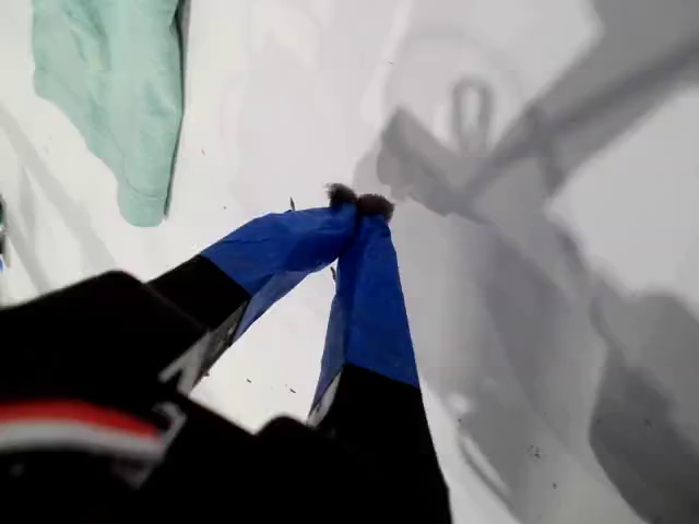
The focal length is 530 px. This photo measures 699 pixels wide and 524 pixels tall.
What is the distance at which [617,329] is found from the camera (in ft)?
0.427

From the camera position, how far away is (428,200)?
0.156 meters

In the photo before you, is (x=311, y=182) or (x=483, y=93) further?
(x=311, y=182)

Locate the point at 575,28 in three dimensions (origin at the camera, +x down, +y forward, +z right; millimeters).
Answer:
(-50, 115, 49)

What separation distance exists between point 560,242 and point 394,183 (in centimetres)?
5.2

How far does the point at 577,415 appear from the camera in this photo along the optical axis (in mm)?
145

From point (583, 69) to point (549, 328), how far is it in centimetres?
6.5

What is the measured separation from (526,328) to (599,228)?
3.5 centimetres

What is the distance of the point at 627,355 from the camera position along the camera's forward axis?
13.1cm

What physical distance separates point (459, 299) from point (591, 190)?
0.168ft

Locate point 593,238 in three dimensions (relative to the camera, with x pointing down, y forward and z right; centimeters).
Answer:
(-0.6, 12.7, 5.8)

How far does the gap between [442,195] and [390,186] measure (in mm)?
19

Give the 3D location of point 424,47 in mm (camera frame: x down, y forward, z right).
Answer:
(-57, 142, 21)

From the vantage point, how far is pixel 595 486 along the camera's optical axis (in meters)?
0.148

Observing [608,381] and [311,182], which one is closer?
[608,381]

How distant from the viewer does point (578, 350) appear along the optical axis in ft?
0.456

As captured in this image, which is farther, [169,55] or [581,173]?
[169,55]

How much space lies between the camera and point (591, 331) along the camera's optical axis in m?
0.135

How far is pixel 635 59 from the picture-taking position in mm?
110

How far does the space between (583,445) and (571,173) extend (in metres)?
0.075

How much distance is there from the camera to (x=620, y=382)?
0.134 metres
